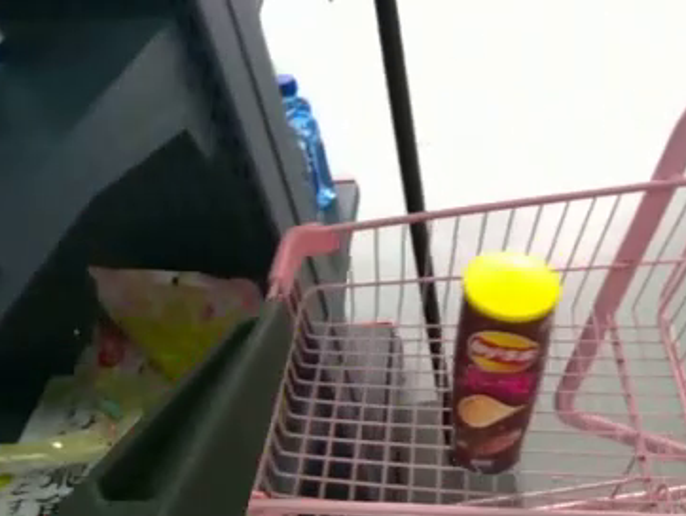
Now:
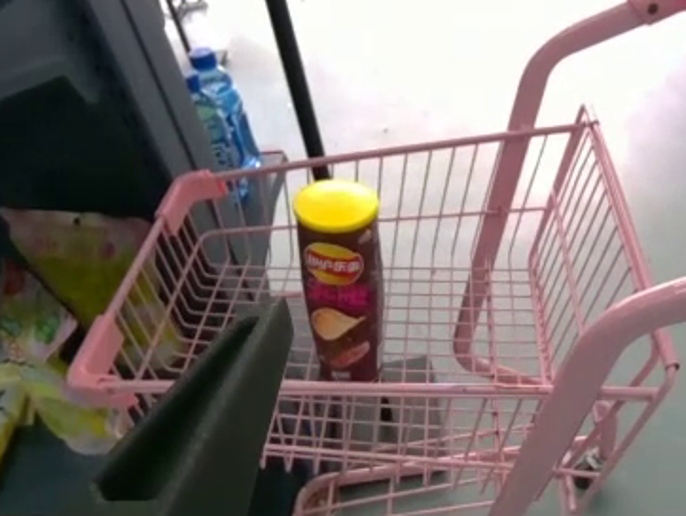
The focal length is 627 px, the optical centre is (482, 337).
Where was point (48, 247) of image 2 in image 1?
[141, 307]
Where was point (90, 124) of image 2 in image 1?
[198, 175]
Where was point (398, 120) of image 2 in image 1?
[439, 132]
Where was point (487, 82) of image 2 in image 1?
[529, 92]
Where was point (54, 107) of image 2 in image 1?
[161, 157]
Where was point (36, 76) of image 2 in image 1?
[165, 134]
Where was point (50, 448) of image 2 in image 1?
out of view
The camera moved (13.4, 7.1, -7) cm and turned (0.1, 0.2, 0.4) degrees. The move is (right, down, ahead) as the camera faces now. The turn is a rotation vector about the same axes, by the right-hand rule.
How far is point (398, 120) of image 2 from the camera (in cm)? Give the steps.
Match in image 1: (439, 132)
Lens distortion: small
Corrected for the turn = (439, 132) rotated by (-0.1, -0.2, -0.4) degrees = (435, 133)
Disparity in x = 435 - 398 = 37 px
Pixels from centre = 435 - 482 = -47 px
Depth = (focal length × move right - pixels from centre × move ahead) / disparity = (627 × 13.4 - (-47) × (-7)) / 37 = (8401.8 - 329) / 37 = 8072.8 / 37 = 218.2 cm
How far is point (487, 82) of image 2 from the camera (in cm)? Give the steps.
Match in image 1: (529, 92)
Lens distortion: small
Corrected for the turn = (529, 92) rotated by (-0.1, -0.2, -0.4) degrees = (525, 93)
Disparity in x = 525 - 487 = 38 px
Pixels from centre = 525 - 482 = 43 px
Depth = (focal length × move right - pixels from centre × move ahead) / disparity = (627 × 13.4 - 43 × (-7)) / 38 = (8401.8 - (-301)) / 38 = 8702.8 / 38 = 229.0 cm
